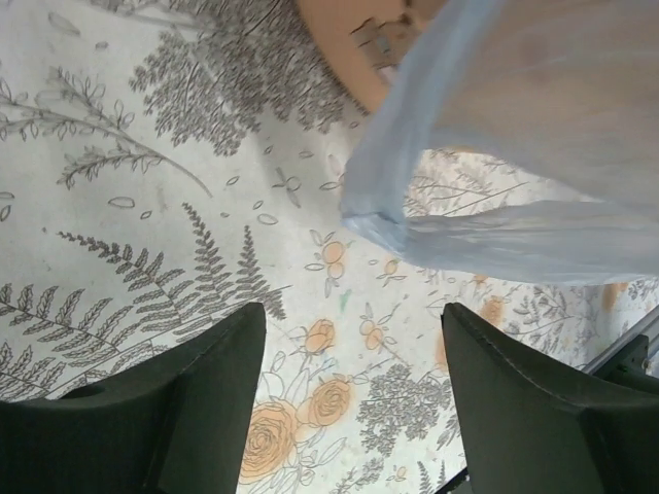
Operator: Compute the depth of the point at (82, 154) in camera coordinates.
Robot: About 6.2 inches
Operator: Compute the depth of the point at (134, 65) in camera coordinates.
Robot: About 6.4 inches
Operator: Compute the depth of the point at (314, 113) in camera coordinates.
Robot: About 8.2 inches
